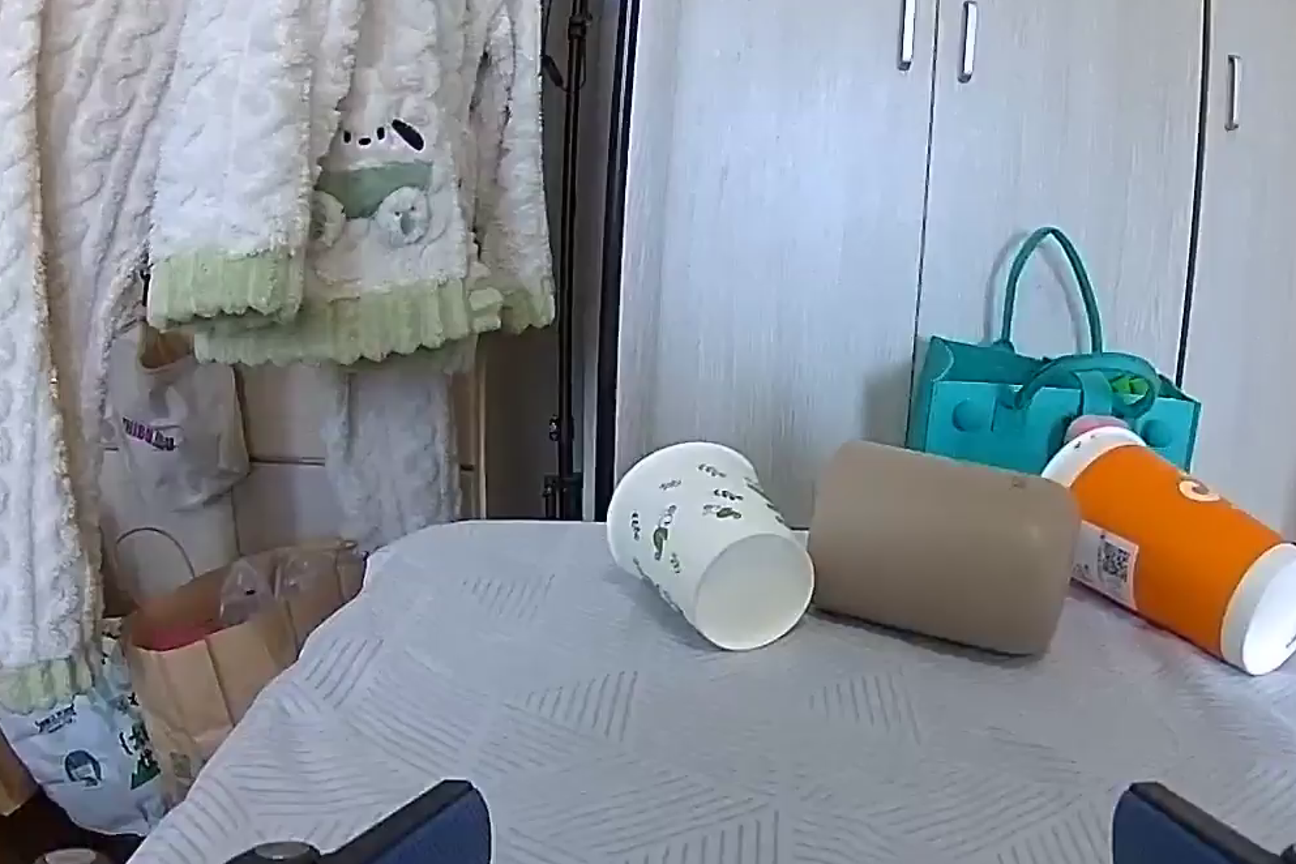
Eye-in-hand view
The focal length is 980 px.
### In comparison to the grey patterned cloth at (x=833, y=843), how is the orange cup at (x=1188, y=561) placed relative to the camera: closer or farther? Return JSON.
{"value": "farther"}

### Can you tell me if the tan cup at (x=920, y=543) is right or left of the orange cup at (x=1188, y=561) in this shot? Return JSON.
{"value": "left"}

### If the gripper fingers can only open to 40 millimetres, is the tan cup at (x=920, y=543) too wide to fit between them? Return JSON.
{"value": true}

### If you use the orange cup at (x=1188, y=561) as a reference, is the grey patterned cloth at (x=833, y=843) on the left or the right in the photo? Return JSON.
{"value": "left"}

